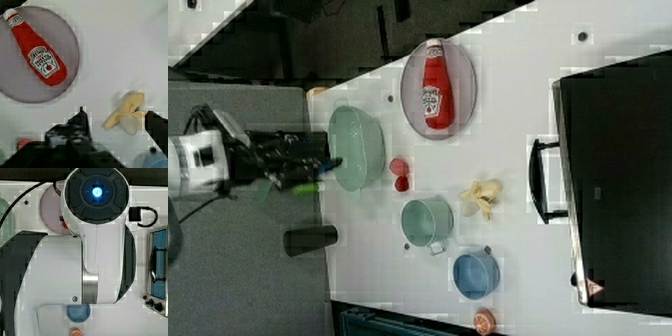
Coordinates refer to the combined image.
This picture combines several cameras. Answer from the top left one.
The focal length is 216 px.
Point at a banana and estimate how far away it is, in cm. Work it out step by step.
Position in the image: (126, 113)
Edge pixels: (120, 107), (141, 127)
Apparent size = sqrt((141 - 120)^2 + (127 - 107)^2) = 29 px
Real size: about 7.9 cm
Distance from the camera = focal length * real size / apparent size = 216 * 7.9 / 29 = 58.8 cm
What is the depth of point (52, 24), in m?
0.56
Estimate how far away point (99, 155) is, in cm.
8.7
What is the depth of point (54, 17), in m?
0.56
